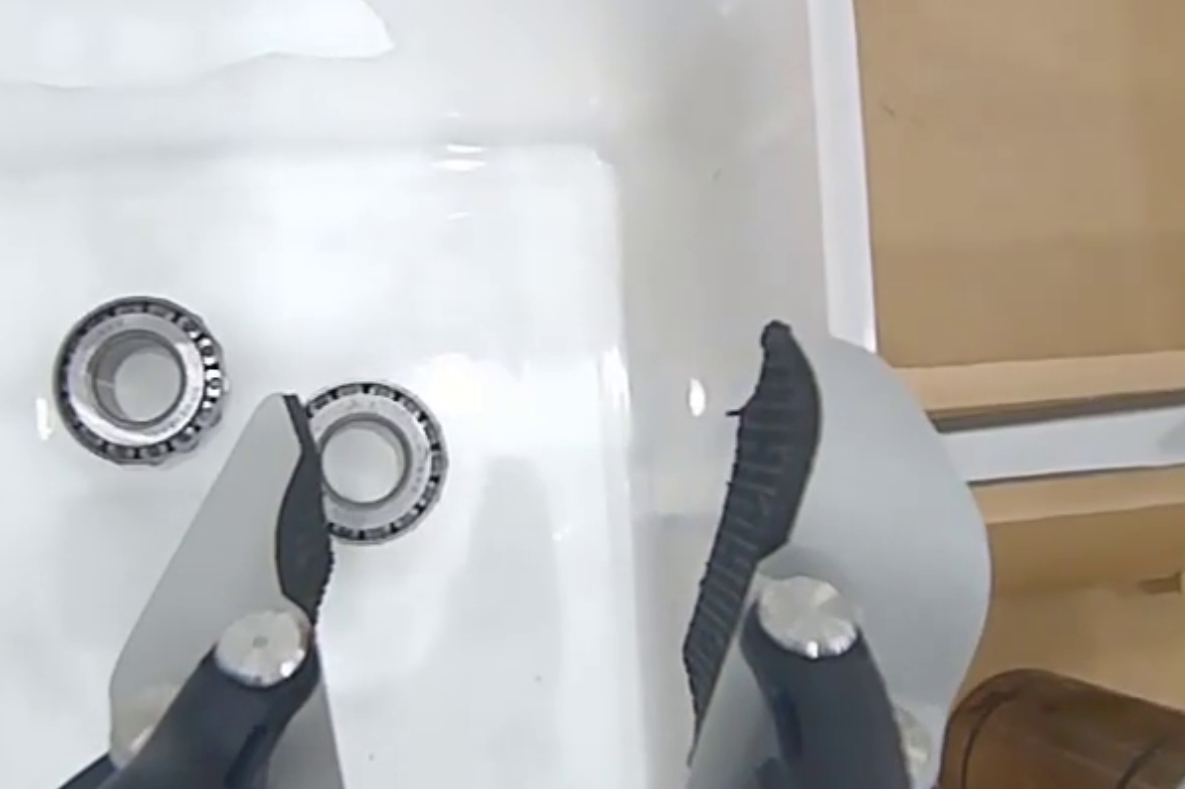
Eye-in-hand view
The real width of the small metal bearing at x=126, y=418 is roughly four centimetres.
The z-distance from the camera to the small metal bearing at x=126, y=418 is twenty-two centimetres.
